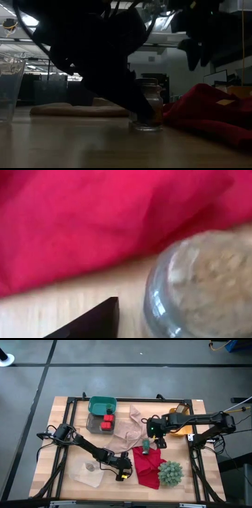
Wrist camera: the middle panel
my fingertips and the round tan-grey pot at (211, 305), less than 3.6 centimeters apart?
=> nope
